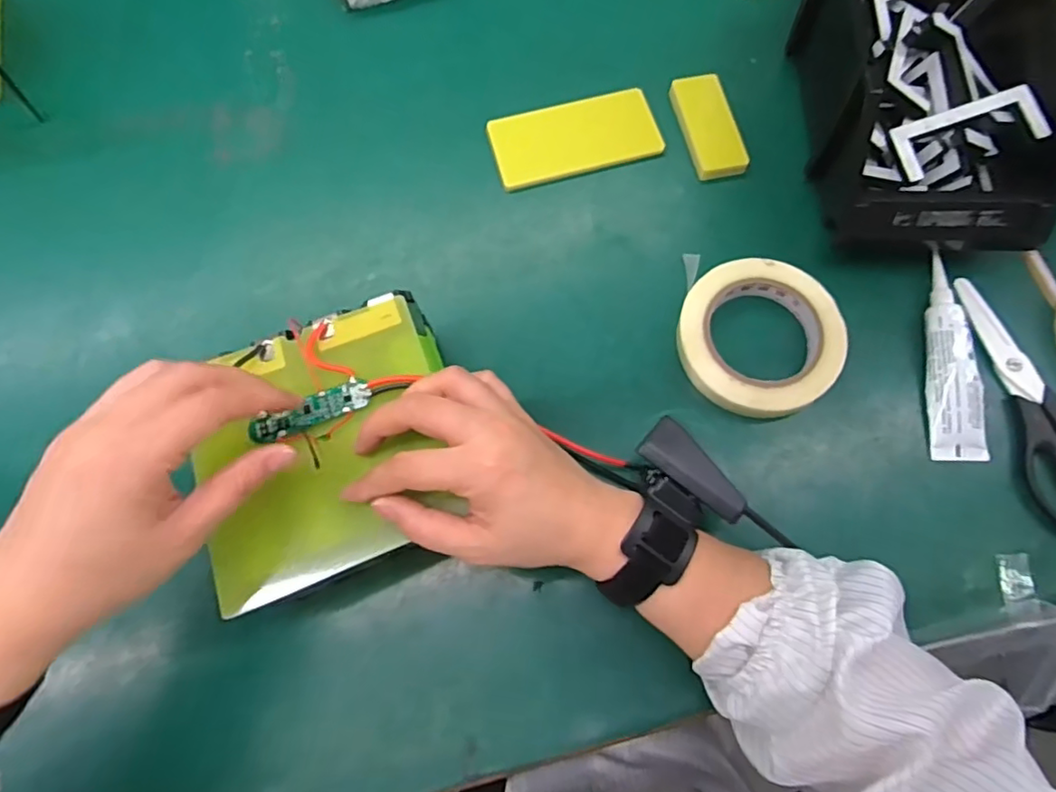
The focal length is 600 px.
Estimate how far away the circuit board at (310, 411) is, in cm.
33.5
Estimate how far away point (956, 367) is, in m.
0.411
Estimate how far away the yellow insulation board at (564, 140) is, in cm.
50.0
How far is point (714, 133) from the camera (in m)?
0.497
